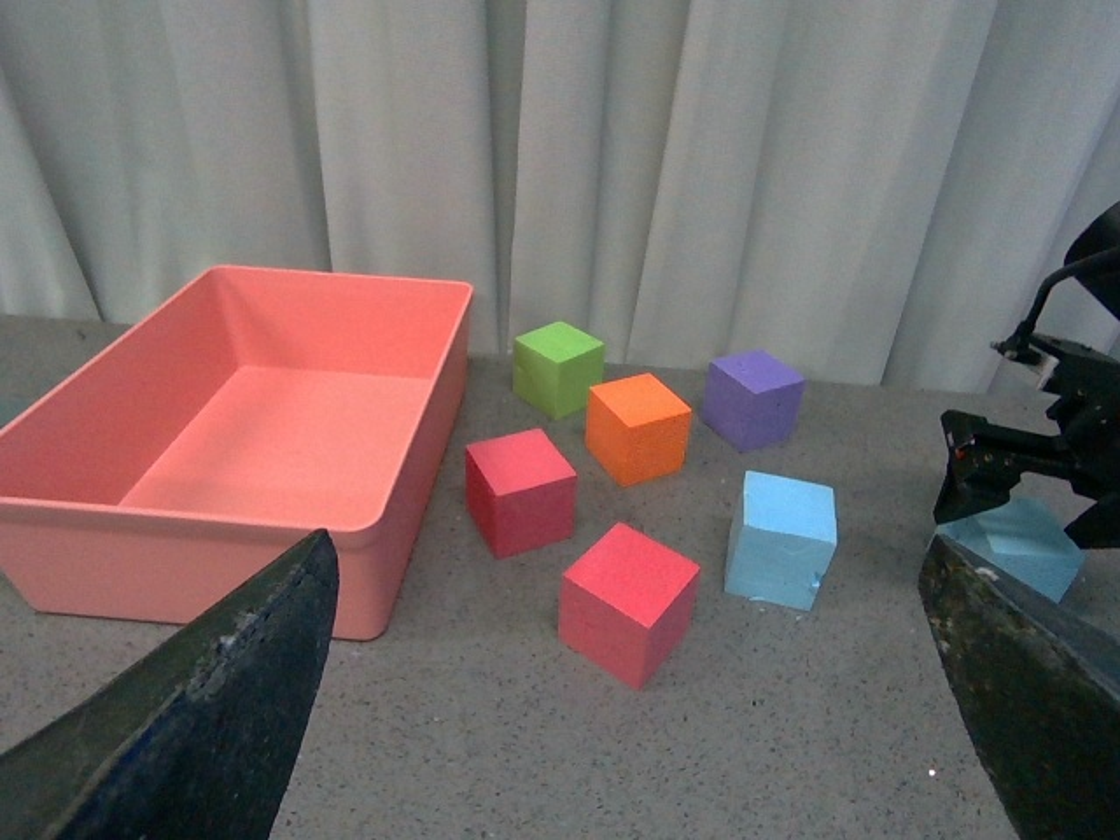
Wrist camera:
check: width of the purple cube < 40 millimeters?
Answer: No.
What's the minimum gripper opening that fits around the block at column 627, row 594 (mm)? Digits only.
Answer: 81
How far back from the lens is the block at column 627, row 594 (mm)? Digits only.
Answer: 392
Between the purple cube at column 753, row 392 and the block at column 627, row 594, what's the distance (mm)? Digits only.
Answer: 257
